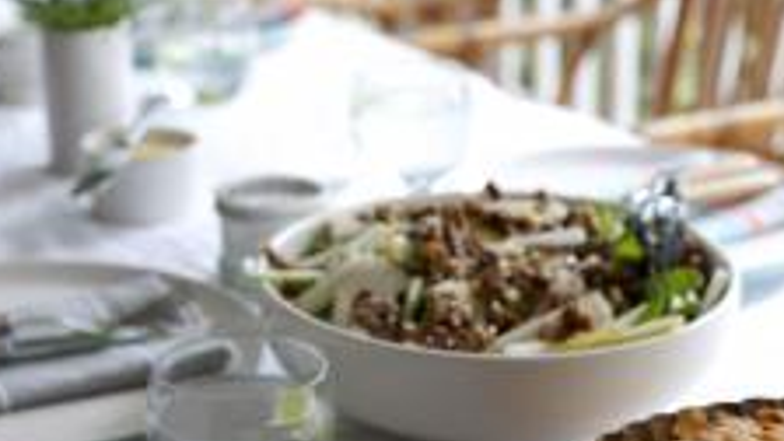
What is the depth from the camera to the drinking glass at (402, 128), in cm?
153.0
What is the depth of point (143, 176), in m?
1.481
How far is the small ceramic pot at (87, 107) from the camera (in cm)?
161.5
